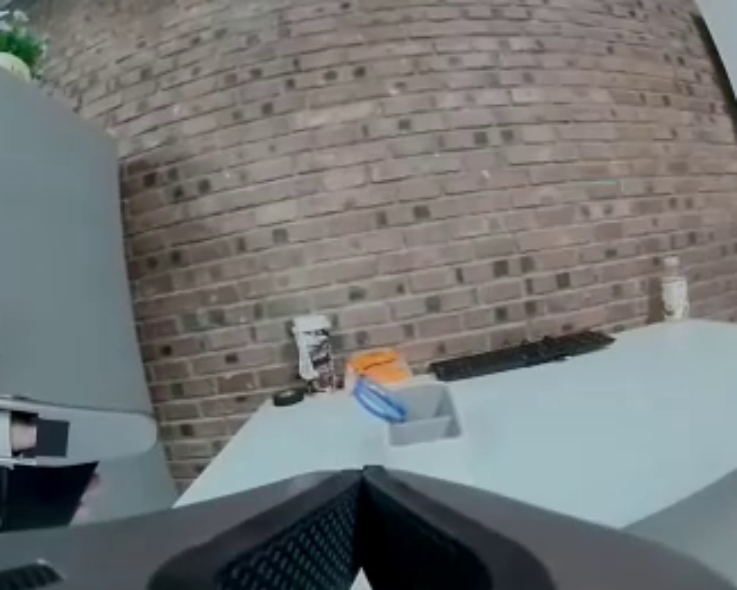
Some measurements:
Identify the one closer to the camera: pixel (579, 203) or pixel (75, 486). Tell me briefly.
Should be pixel (75, 486).
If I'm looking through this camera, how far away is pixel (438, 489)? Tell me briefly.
Depth: 3.5 inches.
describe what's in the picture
A wide-angle view over a dark gripper shows a white table against a brick wall, with a black keyboard, a clear bottle, a grey divided tray, a blue looped item, an orange item and a white-topped container on it, plus a grey panel and some greenery on the left.
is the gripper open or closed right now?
It looks closed, with the two fingertips meeting.
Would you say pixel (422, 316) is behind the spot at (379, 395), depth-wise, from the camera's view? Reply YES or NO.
YES
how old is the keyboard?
Can't tell the keyboard's age from a photo.
